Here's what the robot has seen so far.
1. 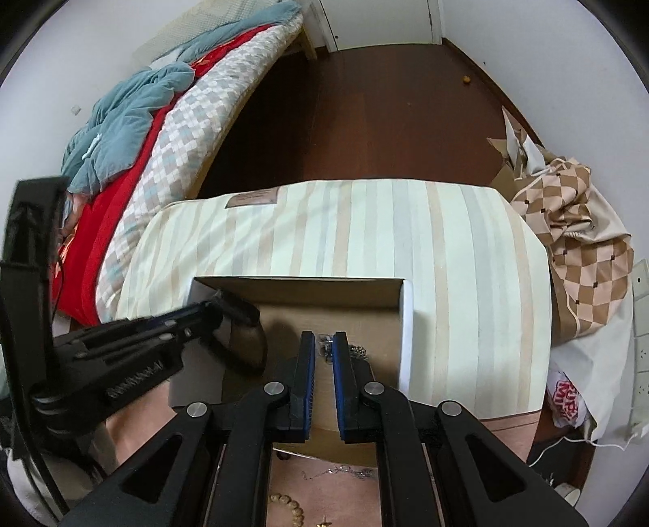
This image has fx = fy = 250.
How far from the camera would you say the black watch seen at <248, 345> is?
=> 0.235 m
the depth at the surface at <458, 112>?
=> 0.831 m
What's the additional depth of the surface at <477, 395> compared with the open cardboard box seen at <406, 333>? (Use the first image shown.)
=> 0.029 m
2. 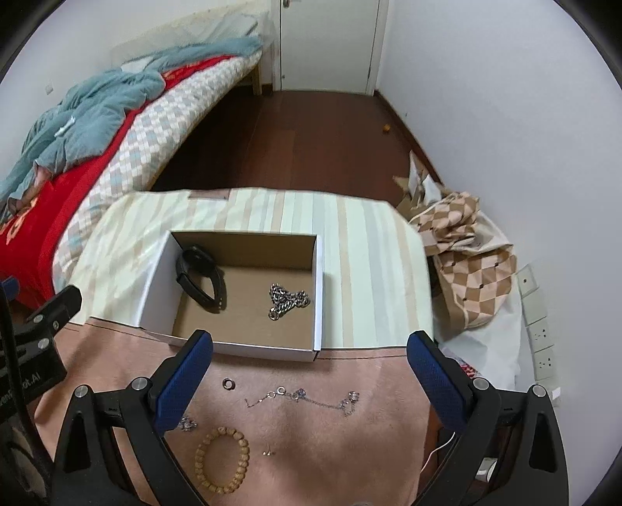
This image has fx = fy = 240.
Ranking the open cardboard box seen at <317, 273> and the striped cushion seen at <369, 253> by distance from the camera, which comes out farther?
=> The striped cushion
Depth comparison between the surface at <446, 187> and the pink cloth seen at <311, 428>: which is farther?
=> The surface at <446, 187>
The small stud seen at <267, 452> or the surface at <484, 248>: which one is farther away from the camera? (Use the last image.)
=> The surface at <484, 248>
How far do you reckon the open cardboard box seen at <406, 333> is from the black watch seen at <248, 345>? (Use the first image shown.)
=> 0.162 m
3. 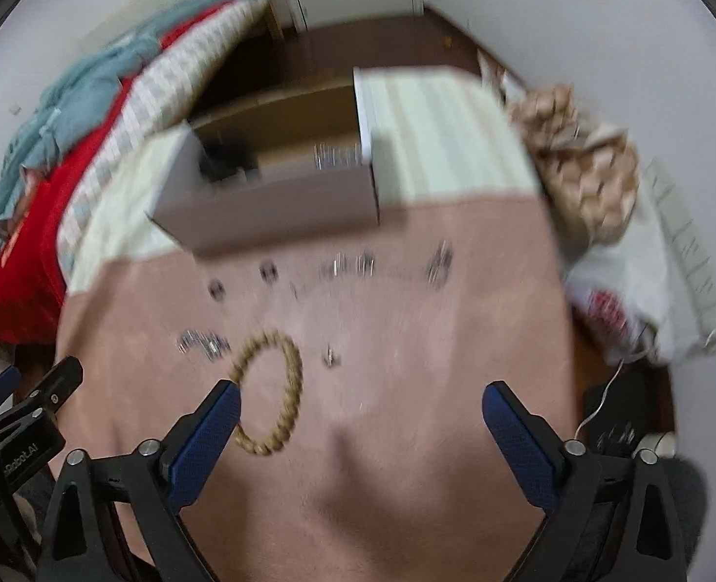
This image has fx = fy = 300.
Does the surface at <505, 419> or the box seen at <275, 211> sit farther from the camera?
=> The box seen at <275, 211>
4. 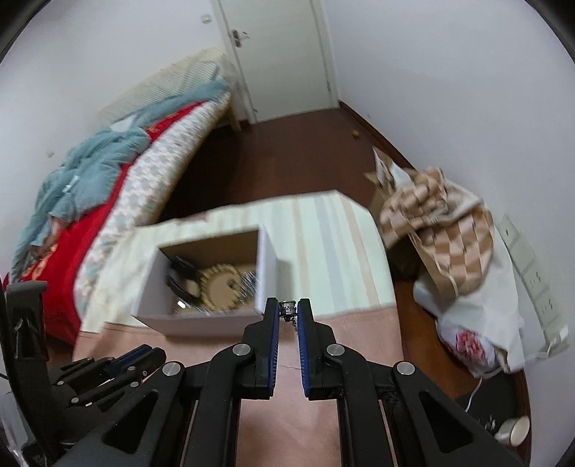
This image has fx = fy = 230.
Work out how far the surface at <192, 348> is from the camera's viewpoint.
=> 0.259 m
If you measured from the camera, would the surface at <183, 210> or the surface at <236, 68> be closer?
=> The surface at <183, 210>
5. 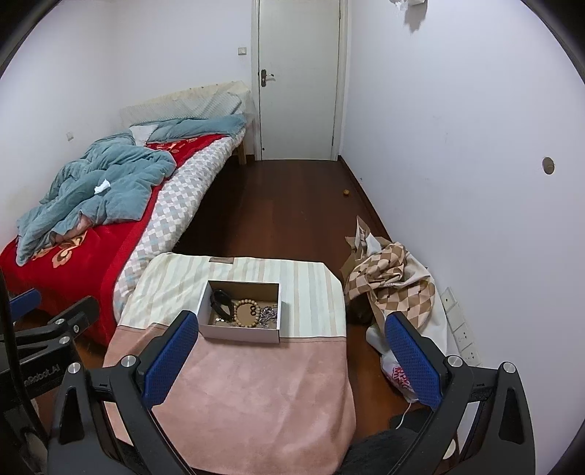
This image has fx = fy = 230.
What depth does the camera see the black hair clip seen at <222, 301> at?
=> 0.525 m
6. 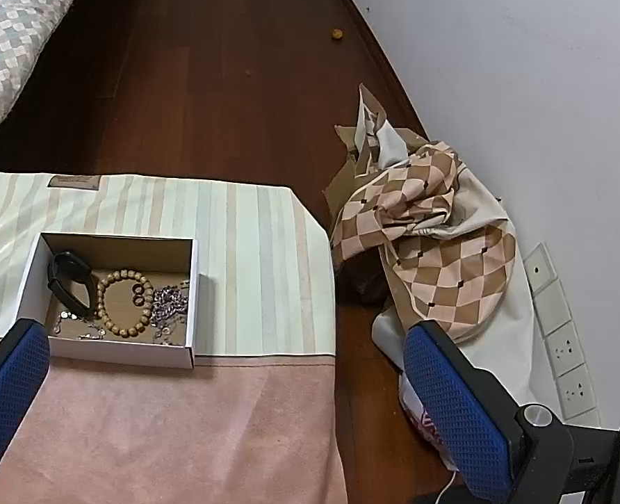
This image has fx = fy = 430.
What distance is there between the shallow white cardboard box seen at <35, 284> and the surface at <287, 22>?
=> 1.660 m
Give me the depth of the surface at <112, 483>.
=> 0.341 m
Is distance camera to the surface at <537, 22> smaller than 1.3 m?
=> Yes
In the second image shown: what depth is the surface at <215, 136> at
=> 1.272 m
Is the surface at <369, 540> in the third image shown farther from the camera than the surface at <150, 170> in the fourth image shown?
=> No
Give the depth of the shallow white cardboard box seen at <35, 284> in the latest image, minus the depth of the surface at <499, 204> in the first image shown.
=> 0.178 m
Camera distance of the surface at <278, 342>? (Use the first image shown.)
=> 0.226 m
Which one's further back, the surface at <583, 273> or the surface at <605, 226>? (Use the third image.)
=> The surface at <583, 273>
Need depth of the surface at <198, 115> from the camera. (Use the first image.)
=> 0.486 m
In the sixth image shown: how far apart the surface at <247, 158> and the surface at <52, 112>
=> 0.681 m
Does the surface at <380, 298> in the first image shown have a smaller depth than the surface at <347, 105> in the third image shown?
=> Yes
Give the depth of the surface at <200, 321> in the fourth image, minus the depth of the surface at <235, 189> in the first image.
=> -0.761 m
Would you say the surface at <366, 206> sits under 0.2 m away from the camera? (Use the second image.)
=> No
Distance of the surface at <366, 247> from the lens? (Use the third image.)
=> 0.228 m
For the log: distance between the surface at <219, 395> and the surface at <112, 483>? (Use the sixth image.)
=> 0.144 m
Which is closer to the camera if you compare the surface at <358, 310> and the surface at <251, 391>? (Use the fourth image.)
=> The surface at <251, 391>
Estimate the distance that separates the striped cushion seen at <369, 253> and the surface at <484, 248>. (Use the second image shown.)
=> 0.466 m
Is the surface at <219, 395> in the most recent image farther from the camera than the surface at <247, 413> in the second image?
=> Yes
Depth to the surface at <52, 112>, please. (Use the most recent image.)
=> 1.160 m
